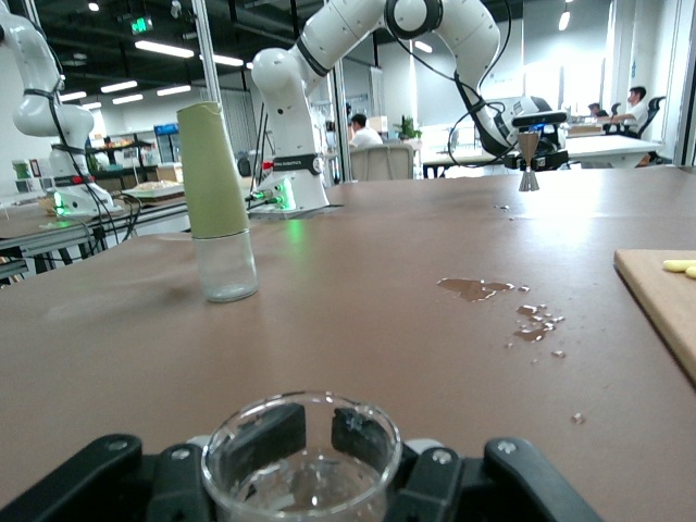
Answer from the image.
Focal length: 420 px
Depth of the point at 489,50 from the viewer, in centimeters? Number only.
93.0
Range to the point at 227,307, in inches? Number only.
19.7
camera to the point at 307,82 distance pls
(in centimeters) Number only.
101.2
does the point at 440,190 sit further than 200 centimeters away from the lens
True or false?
false
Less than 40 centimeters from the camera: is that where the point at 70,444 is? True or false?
true
